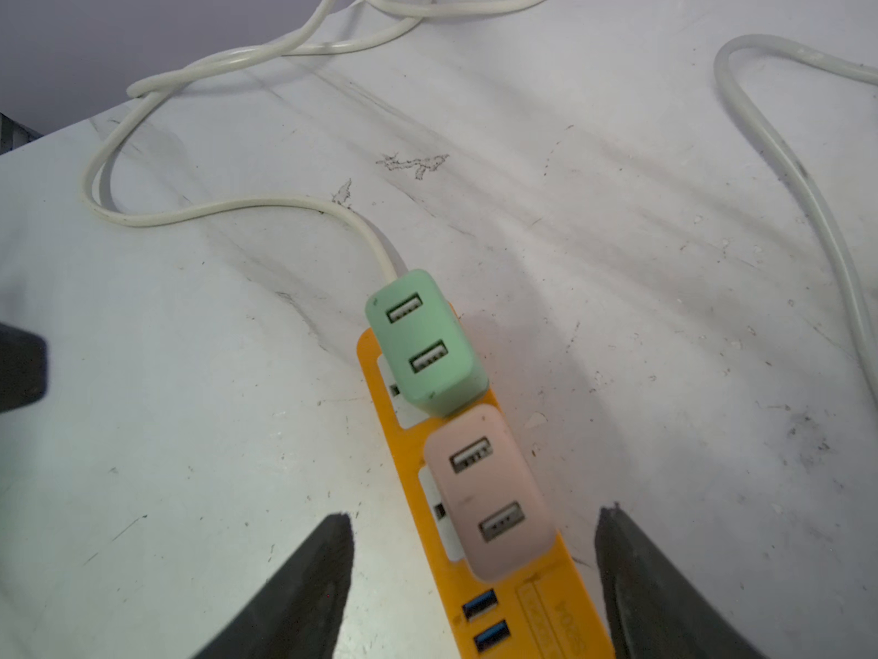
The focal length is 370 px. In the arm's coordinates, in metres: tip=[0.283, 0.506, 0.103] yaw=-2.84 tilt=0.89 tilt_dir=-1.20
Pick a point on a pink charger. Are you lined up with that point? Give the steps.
Pink charger: at (488, 497)
Going straight down, the gripper lands at: (467, 527)
Offset right in the image ≈ 0.006 m
Offset up in the image ≈ 0.006 m
Image right, in the arm's axes = (cos(yaw), sin(yaw)) = (cos(-2.84), sin(-2.84)) = (-0.955, -0.297)
Image up, in the arm's axes = (-sin(yaw), cos(yaw)) = (0.297, -0.955)
Move = offset right * image right + offset up * image up = 0.006 * (-0.955, -0.297) + 0.006 * (0.297, -0.955) = (-0.004, -0.008) m
Goal = tip + move = (0.283, 0.506) + (-0.004, -0.008) = (0.279, 0.498) m
Distance to move = sqrt((-0.004)^2 + (-0.008)^2) = 0.009 m
Lined up (within 0.02 m)? 0.009 < 0.02, so yes
